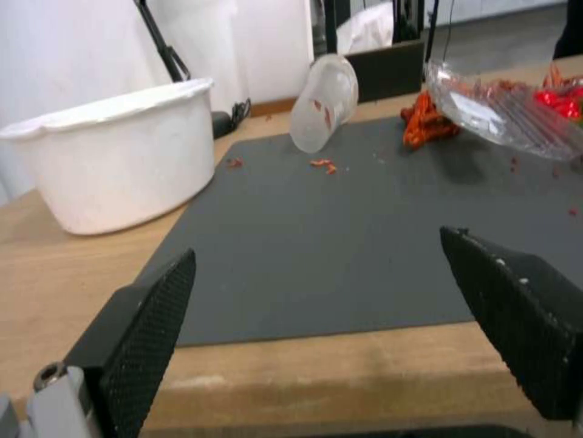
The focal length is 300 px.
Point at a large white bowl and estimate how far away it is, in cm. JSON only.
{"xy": [114, 162], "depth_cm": 29.7}
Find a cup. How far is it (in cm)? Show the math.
Location: (314, 107)
Opposite edges: (304, 151), (346, 59)
Apparent size = sqrt((346 - 304)^2 + (151 - 59)^2) = 101 px
Real size: about 14.3 cm
Distance from the camera = focal length * real size / apparent size = 300 * 14.3 / 101 = 42.5 cm
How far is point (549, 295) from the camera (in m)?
0.074
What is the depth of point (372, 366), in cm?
14.7
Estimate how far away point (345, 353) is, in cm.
15.6
